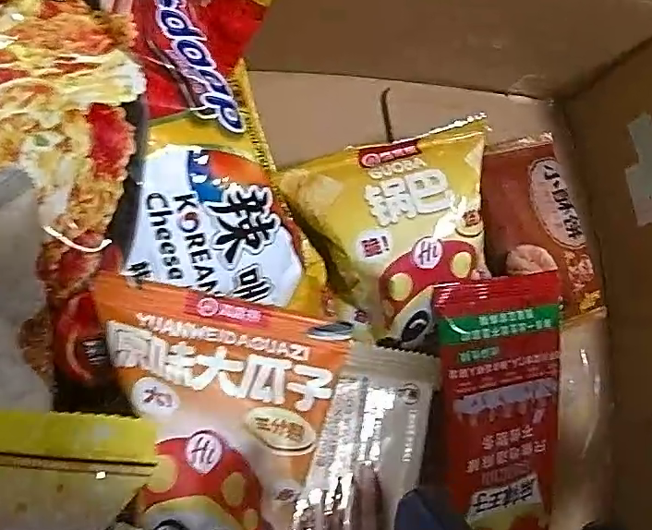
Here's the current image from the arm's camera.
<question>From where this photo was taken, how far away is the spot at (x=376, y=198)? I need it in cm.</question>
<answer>19.7</answer>
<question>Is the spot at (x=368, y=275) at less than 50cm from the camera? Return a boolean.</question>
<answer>True</answer>
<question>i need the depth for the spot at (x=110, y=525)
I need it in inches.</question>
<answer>5.1</answer>
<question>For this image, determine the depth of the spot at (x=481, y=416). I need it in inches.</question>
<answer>8.0</answer>
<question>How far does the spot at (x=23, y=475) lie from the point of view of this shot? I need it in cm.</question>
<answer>11.8</answer>
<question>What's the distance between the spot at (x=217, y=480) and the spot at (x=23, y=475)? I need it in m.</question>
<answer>0.053</answer>
